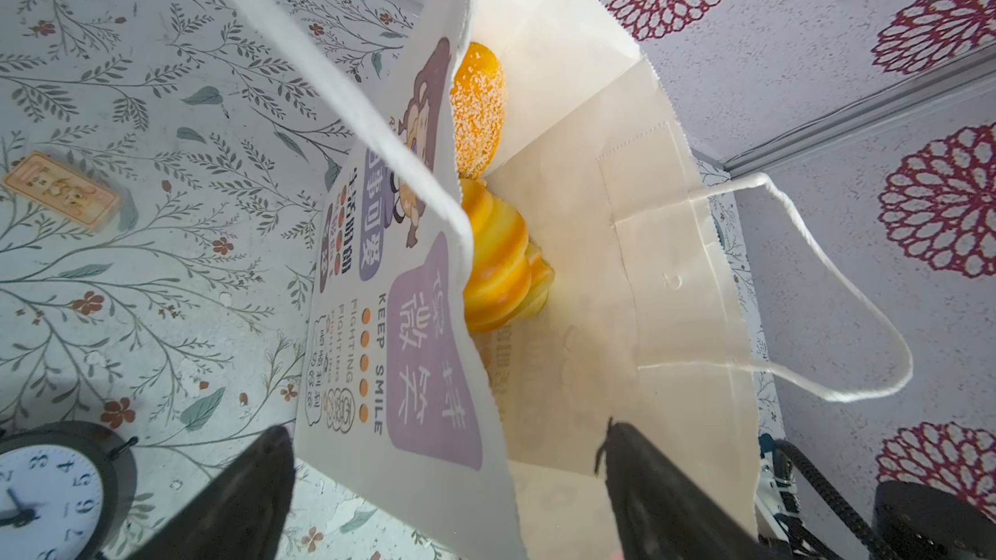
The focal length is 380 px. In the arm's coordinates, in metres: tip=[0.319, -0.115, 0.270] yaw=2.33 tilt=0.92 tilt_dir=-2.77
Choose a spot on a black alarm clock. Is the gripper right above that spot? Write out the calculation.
Black alarm clock: pixel (41, 488)
Going straight down, the gripper lands at: (337, 412)
Gap right in the picture ≈ -0.147 m
Gap up in the picture ≈ -0.039 m
Picture right, in the arm's axes = (cos(yaw), sin(yaw)) = (cos(2.33), sin(2.33)) = (-0.688, 0.725)
Picture up, in the arm's axes = (-sin(yaw), cos(yaw)) = (-0.725, -0.688)
Move = gap right × picture right + gap up × picture up = -0.147 × (-0.688, 0.725) + (-0.039) × (-0.725, -0.688) = (0.129, -0.080) m
New position = tip + move = (0.319, -0.115) + (0.129, -0.080) = (0.448, -0.195) m
Distance to move = √(0.129² + (-0.080)²) = 0.152 m
Lined up (within 0.02 m)? 0.152 ≥ 0.02, so no
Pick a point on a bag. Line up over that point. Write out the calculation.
Bag: pixel (634, 347)
Going straight down, the gripper lands at: (337, 412)
Gap right in the picture ≈ 0.137 m
Gap up in the picture ≈ 0.030 m
Picture right, in the arm's axes = (cos(yaw), sin(yaw)) = (cos(2.33), sin(2.33)) = (-0.688, 0.725)
Picture up, in the arm's axes = (-sin(yaw), cos(yaw)) = (-0.725, -0.688)
Move = gap right × picture right + gap up × picture up = 0.137 × (-0.688, 0.725) + 0.030 × (-0.725, -0.688) = (-0.116, 0.079) m
New position = tip + move = (0.319, -0.115) + (-0.116, 0.079) = (0.203, -0.036) m
Distance to move = √((-0.116)² + 0.079²) = 0.140 m
Lined up before the move (within 0.02 m)? 0.140 ≥ 0.02, so no
